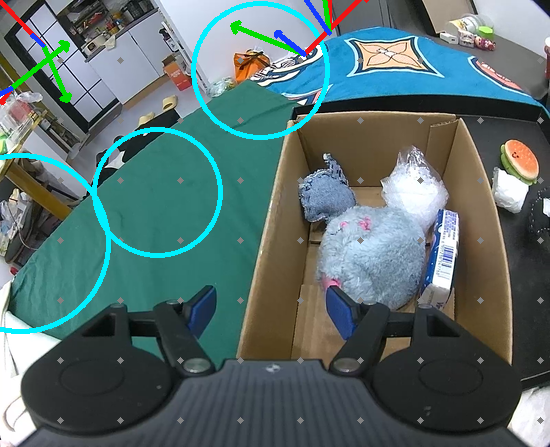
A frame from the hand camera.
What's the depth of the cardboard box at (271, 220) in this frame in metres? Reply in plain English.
0.165 m, roughly.
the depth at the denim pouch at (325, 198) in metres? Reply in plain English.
The depth is 0.216 m.
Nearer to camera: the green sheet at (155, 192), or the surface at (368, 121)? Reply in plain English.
The surface at (368, 121), it seems.
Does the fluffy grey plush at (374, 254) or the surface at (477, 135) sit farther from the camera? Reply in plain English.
Farther: the surface at (477, 135)
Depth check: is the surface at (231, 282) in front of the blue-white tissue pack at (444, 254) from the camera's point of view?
no
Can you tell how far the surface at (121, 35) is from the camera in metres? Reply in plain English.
It's 1.514 m away.
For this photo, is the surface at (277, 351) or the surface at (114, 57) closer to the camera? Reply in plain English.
The surface at (277, 351), by the look of it.
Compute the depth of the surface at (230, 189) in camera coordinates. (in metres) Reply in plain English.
It's about 0.347 m away.
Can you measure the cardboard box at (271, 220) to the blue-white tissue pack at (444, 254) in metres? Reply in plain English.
approx 0.120 m
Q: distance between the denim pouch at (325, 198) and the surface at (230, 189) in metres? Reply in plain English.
Approximately 0.169 m.
